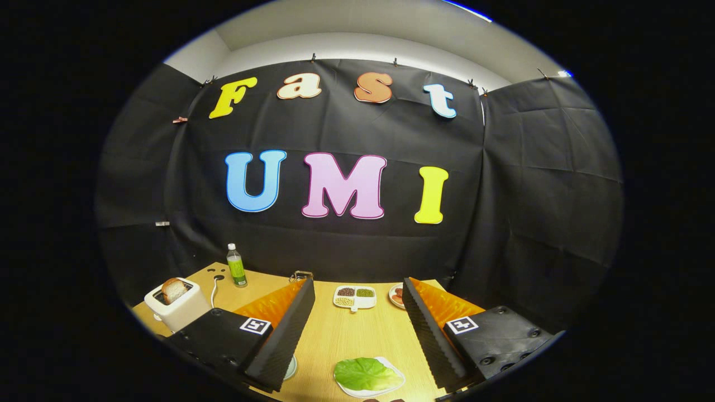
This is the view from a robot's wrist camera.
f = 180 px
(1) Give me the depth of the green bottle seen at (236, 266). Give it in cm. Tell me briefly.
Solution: The range from the camera to the green bottle seen at (236, 266) is 56.6 cm.
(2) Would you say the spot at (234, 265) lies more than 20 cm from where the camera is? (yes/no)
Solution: yes
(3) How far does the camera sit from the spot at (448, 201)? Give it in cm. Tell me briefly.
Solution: From the lens, the spot at (448, 201) is about 85.1 cm away.
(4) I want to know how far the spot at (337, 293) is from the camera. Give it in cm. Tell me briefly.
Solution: Seen from the camera, the spot at (337, 293) lies at a depth of 63.3 cm.
